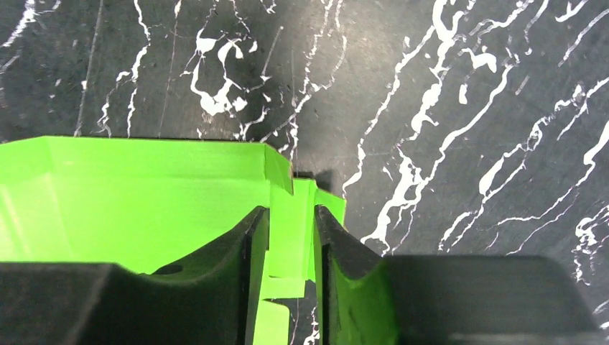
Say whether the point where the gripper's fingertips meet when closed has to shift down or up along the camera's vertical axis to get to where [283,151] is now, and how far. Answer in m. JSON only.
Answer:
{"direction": "up", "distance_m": 0.032}

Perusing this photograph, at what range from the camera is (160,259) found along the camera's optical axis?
0.208 metres

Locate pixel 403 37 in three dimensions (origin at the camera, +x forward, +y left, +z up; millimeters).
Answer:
(165, -53, 73)

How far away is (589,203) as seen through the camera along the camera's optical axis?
22.7 cm

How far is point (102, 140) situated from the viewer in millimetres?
171

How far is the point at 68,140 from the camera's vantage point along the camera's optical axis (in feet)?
0.555

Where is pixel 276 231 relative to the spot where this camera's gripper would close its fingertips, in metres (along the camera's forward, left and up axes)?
(0.057, 0.011, -0.019)

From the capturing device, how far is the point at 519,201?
220 millimetres

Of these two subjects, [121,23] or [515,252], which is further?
[515,252]

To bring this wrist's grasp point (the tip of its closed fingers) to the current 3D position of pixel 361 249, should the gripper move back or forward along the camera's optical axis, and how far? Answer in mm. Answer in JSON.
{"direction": "back", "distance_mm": 59}

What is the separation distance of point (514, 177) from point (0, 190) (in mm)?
318

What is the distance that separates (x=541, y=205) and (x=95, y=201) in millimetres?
300

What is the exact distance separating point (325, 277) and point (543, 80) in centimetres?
19.1

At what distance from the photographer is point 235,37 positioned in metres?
0.157

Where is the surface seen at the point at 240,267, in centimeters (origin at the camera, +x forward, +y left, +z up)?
(8.2, 1.7, -2.4)

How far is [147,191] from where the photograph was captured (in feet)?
0.613

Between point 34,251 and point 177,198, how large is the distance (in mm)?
99

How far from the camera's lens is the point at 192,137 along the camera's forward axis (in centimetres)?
17.7

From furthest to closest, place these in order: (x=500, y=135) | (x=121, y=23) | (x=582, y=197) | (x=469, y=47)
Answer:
(x=582, y=197)
(x=500, y=135)
(x=469, y=47)
(x=121, y=23)

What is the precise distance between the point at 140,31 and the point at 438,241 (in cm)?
22.8

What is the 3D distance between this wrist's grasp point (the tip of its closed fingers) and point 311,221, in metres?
0.057

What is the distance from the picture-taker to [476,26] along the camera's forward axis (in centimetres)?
16.6

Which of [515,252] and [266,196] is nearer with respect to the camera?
[266,196]

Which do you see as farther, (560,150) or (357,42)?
(560,150)

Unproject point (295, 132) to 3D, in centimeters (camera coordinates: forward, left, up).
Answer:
(18.2, 0.6, 2.5)

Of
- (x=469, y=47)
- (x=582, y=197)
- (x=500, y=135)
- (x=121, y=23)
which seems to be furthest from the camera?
(x=582, y=197)

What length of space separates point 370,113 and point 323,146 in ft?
0.109
